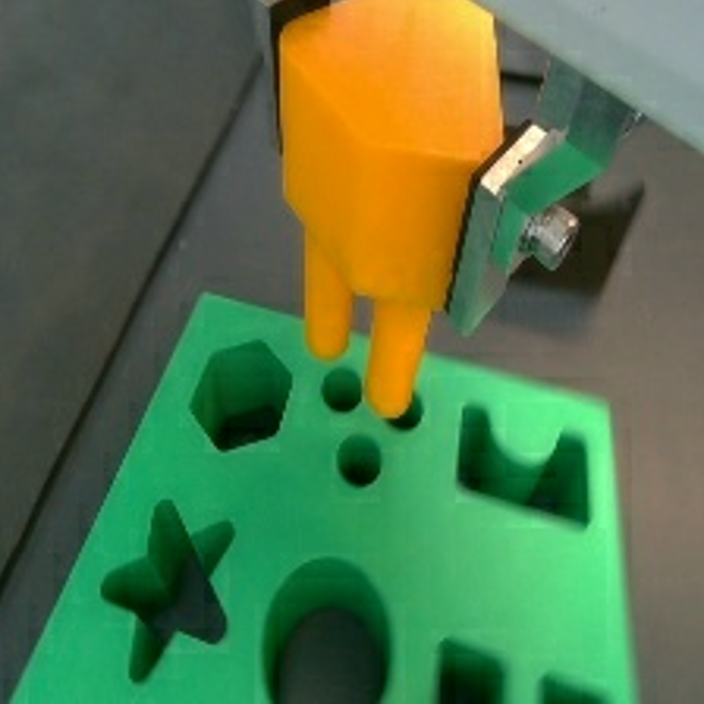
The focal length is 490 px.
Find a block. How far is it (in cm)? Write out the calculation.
Pixel: (473, 532)
Edges: (108, 499), (614, 499)
Size in pixels = 614 − 108 = 506 px
Real size ≈ 23.4 cm
Distance from the camera = focal length × real size / size in pixels = 490 × 23.4 / 506 = 22.7 cm
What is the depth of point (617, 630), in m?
0.199
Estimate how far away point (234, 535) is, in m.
0.222
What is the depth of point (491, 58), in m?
0.141
